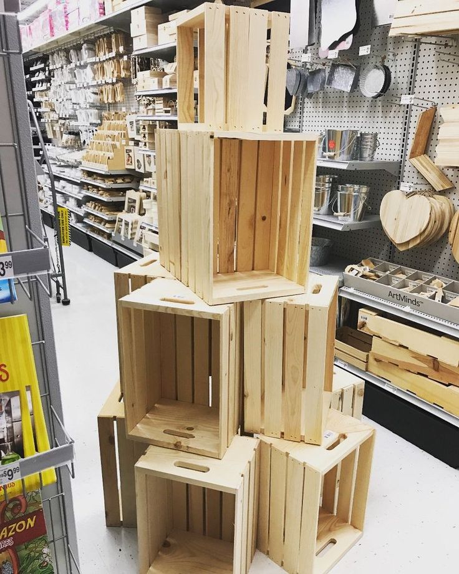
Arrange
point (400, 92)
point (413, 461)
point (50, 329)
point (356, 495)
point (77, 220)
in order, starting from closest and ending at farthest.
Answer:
1. point (50, 329)
2. point (356, 495)
3. point (413, 461)
4. point (400, 92)
5. point (77, 220)

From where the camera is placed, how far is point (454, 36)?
2787 mm

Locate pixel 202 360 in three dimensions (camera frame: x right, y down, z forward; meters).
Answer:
(-0.11, 0.30, 2.00)

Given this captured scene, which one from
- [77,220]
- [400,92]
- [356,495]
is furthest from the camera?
[77,220]

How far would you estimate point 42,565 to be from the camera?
1214mm

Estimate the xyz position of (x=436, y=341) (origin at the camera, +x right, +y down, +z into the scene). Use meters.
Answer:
(1.10, 0.29, 2.58)

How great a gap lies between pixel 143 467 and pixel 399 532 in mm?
1217

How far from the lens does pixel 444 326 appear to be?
2.50m

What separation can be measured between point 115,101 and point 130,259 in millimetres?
2218

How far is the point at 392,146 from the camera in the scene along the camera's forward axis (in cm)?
327

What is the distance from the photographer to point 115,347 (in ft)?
12.7

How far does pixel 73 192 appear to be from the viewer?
298 inches

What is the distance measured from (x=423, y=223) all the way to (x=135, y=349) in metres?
1.89

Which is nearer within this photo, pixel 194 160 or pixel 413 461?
pixel 194 160

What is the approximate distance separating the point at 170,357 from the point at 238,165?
0.84 m

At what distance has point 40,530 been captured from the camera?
119 cm

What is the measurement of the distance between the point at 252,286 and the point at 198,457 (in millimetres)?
662

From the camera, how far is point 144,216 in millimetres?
5527

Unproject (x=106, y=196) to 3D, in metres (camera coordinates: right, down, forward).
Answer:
(-1.60, -1.18, 6.36)

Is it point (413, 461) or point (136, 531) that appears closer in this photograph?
point (136, 531)

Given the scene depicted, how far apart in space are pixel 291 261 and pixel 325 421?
660mm

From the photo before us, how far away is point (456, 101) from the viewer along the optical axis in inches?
112
